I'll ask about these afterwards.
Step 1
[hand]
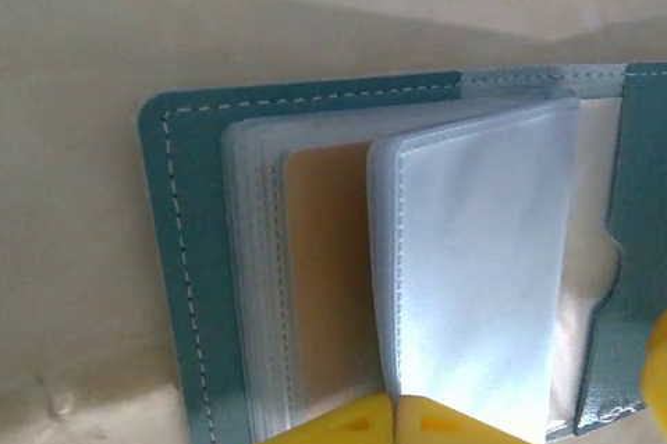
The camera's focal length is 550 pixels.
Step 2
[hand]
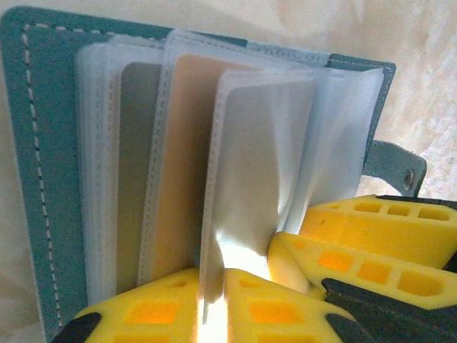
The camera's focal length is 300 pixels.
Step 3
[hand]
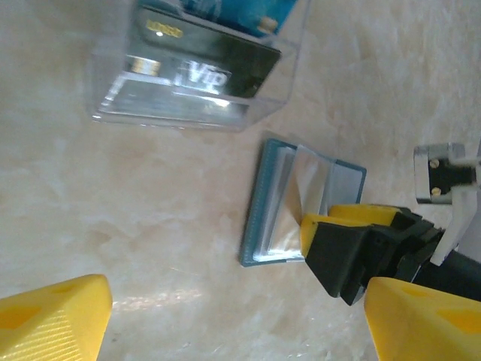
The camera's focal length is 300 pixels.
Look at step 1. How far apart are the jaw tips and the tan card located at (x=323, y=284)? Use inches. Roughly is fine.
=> 1
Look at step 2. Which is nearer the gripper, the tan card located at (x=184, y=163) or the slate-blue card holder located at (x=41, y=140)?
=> tan card
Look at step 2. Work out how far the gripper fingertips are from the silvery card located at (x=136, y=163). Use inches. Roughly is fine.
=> 2
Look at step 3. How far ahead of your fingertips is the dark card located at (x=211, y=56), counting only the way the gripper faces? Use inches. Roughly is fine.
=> 4
